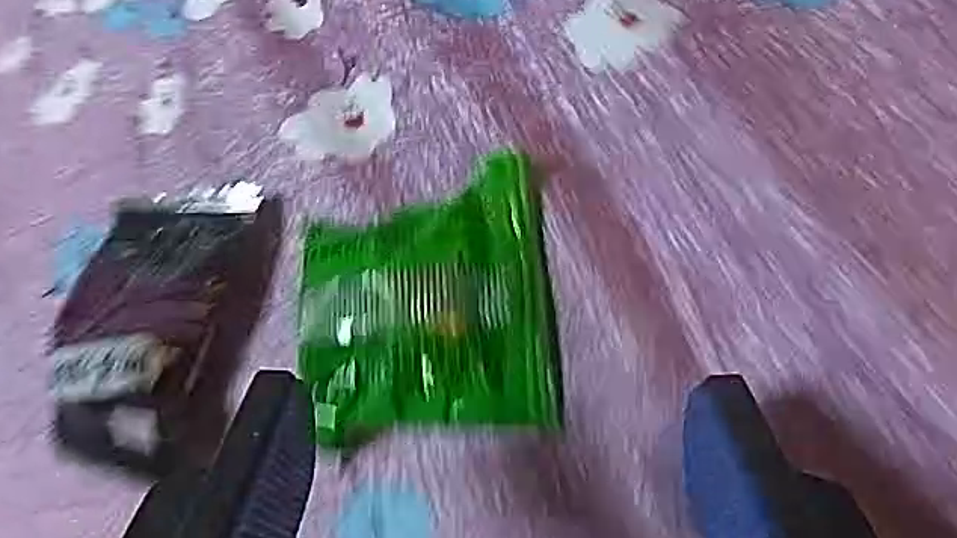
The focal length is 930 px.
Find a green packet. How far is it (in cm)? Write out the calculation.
Pixel: (427, 318)
Endpoints: (299, 316), (548, 287)
Apparent span = sqrt((548 - 299)**2 + (316 - 287)**2) = 251 px
Real span ~ 4.4 cm
Depth = focal length * real span / apparent span = 930 * 4.4 / 251 = 16.3 cm
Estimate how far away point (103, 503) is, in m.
0.178
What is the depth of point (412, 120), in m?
0.185
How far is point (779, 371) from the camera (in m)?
0.129
